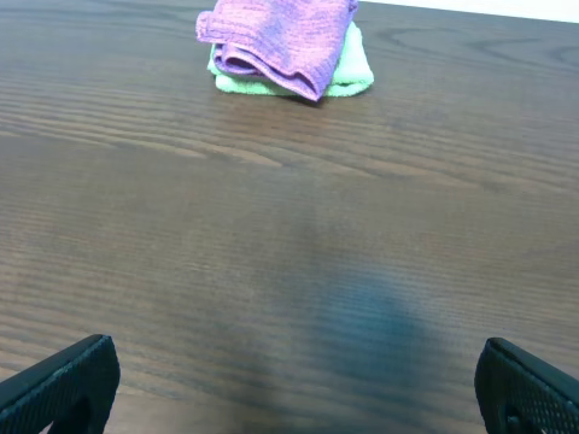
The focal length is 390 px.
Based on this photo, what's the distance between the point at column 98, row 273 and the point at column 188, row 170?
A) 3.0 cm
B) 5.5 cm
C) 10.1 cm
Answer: C) 10.1 cm
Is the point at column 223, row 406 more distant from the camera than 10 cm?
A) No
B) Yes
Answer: B) Yes
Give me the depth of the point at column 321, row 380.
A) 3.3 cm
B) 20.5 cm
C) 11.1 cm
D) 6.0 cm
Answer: B) 20.5 cm
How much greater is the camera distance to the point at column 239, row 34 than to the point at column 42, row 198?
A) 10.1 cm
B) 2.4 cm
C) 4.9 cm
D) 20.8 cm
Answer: C) 4.9 cm
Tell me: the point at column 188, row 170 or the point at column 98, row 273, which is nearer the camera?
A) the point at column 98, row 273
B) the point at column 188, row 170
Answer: A) the point at column 98, row 273
